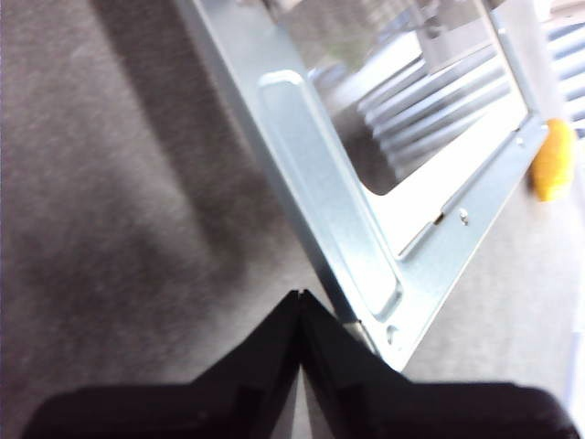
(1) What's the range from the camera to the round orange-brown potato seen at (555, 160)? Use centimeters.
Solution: 44.8 centimeters.
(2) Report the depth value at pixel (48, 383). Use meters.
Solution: 0.102 meters.
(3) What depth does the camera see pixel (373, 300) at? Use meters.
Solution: 0.119 meters.
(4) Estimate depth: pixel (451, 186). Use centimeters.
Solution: 18.2 centimeters.
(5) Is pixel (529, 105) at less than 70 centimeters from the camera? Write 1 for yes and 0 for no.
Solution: 1
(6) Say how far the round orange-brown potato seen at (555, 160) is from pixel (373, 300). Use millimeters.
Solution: 425 millimeters.
